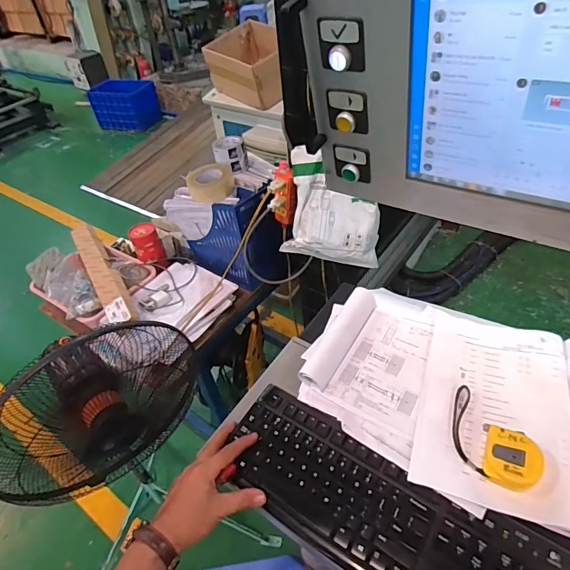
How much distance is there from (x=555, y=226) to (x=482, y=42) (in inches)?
9.98

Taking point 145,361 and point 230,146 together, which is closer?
point 145,361

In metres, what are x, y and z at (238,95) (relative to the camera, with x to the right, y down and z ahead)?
(-0.241, -0.985, 2.123)

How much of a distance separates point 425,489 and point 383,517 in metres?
0.07

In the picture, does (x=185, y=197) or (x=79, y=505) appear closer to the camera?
(x=185, y=197)

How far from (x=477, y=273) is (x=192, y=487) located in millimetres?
2311

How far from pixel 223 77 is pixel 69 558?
7.371ft

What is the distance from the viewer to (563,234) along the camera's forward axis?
1.741 feet

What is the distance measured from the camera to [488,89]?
0.46m

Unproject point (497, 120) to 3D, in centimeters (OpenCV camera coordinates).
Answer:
(24.6, -19.0, 47.3)

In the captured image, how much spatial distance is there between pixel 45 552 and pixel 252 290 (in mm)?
1347

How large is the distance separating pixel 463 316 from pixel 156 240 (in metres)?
0.99

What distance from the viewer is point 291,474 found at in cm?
56.9

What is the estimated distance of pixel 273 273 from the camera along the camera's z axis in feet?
4.42

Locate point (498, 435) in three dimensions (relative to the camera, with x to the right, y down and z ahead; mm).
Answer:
(280, 197, 535)

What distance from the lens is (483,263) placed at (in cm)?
244.7

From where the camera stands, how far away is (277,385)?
2.216 ft

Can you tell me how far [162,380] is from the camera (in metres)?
1.12

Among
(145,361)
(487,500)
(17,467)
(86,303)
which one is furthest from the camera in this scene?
(86,303)

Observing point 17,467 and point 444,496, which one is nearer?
point 444,496

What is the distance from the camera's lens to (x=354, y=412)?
61.4cm

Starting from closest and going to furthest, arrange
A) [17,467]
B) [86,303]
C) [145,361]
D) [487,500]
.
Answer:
[487,500] → [17,467] → [145,361] → [86,303]

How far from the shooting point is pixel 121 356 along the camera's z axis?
1.10 meters
